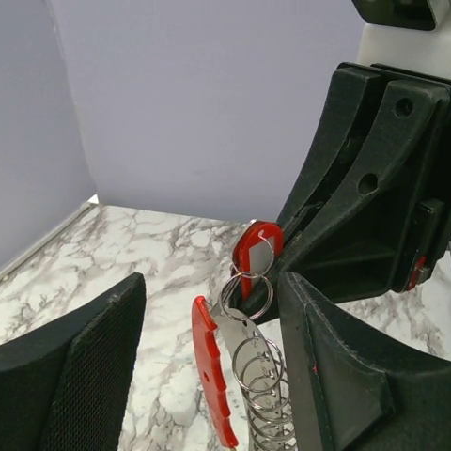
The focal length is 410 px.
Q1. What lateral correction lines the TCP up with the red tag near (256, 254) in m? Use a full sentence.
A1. Seen from the wrist camera, the red tag near (256, 254) is offset from the fingertips by 0.018 m to the right.

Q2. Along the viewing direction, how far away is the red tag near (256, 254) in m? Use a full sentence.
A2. Along the camera's viewing axis, the red tag near (256, 254) is 0.171 m out.

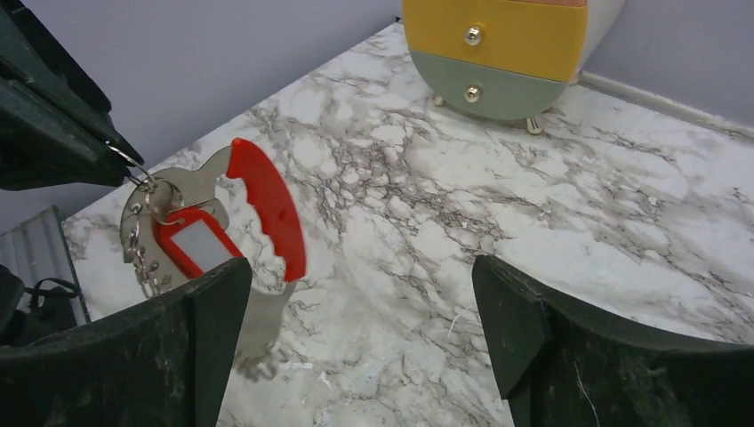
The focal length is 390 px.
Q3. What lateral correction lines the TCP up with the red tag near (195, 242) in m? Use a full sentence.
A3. Seen from the wrist camera, the red tag near (195, 242) is offset from the fingertips by 0.066 m to the left.

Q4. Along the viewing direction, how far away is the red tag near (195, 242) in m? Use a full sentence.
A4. Along the camera's viewing axis, the red tag near (195, 242) is 0.152 m out.

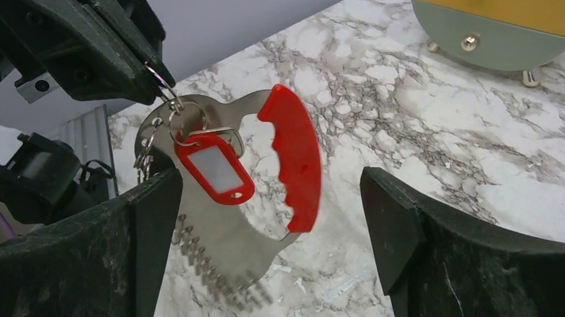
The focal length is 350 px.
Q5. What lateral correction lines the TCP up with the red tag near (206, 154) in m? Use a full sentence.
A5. Seen from the wrist camera, the red tag near (206, 154) is offset from the fingertips by 0.027 m to the left.

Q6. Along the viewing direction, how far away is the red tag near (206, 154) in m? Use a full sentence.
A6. Along the camera's viewing axis, the red tag near (206, 154) is 0.142 m out.

